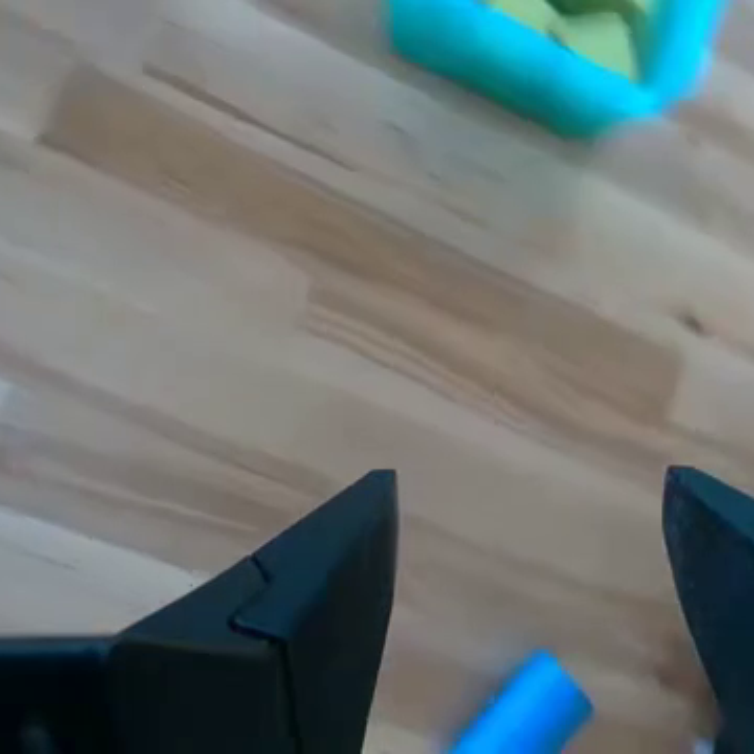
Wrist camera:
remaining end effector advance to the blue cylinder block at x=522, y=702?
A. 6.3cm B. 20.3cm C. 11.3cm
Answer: C
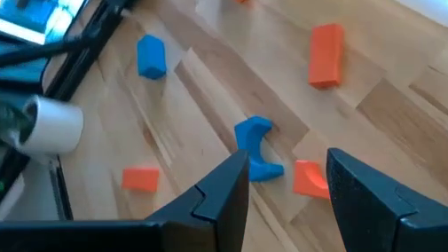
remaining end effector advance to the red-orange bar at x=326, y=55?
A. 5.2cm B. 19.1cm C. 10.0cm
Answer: B
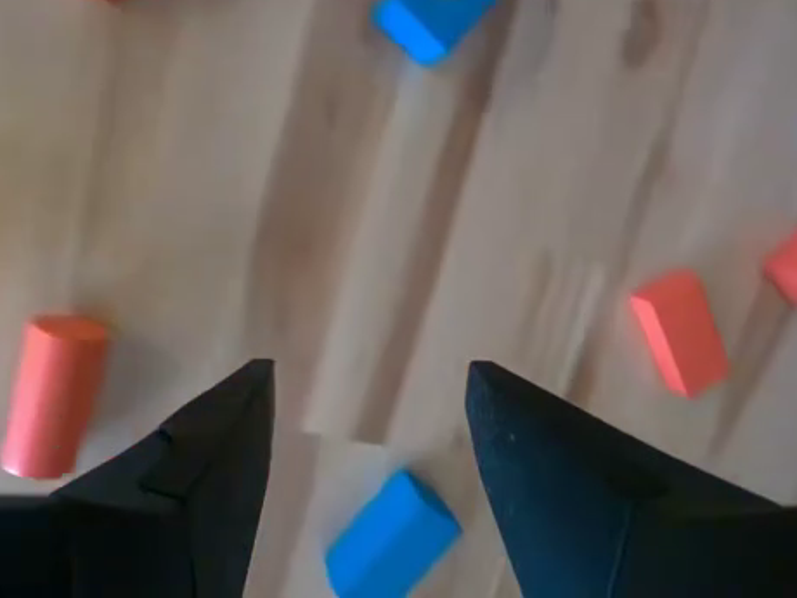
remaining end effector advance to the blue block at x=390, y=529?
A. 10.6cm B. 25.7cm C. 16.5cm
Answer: A
